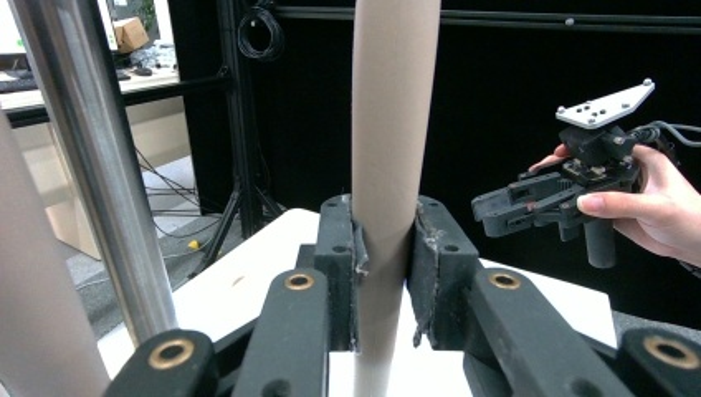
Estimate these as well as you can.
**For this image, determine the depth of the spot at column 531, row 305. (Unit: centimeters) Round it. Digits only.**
6

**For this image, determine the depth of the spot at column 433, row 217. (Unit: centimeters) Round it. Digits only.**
9

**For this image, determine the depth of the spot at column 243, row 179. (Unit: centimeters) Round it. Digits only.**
160

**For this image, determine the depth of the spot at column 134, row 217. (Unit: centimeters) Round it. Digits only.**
12

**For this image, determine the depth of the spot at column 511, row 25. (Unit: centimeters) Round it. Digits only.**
100

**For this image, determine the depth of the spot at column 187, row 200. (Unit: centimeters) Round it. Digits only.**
214

